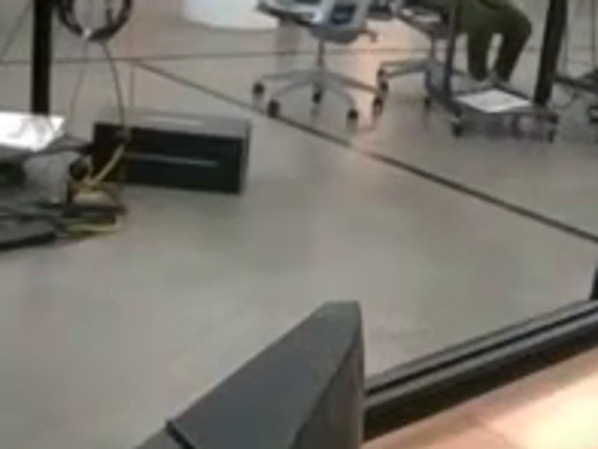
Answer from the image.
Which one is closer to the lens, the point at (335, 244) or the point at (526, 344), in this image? The point at (526, 344)
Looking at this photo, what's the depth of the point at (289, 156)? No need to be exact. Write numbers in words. Four hundred thirty-one centimetres
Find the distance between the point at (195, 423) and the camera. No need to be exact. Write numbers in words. Eight centimetres
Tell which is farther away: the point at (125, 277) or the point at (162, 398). The point at (125, 277)
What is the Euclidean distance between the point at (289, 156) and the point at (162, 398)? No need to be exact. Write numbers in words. Two hundred nine centimetres
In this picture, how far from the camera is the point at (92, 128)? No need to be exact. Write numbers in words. Three hundred ninety-two centimetres
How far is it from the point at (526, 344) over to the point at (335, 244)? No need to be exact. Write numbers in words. Two hundred eighty-three centimetres
